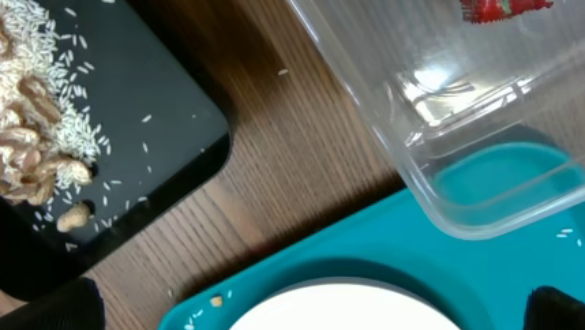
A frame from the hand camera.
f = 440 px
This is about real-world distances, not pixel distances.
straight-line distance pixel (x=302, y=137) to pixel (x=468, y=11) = 0.12 m
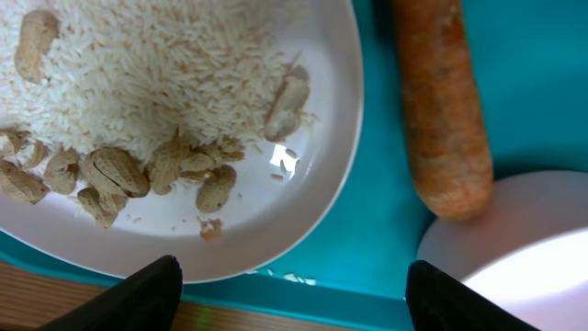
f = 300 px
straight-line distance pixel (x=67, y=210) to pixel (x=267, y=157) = 0.11 m
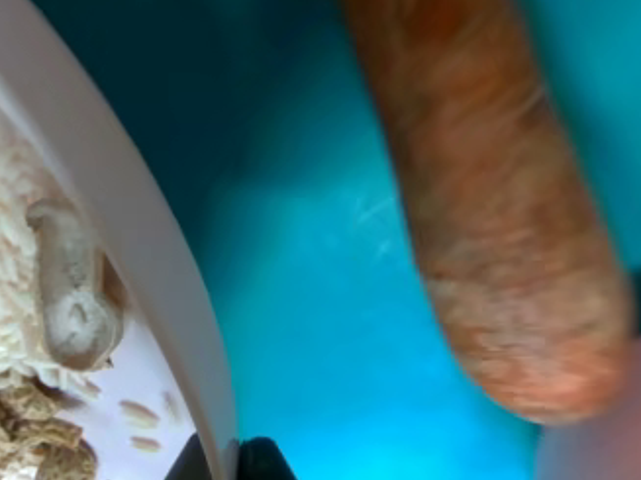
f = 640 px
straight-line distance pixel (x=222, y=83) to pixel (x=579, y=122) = 0.06 m
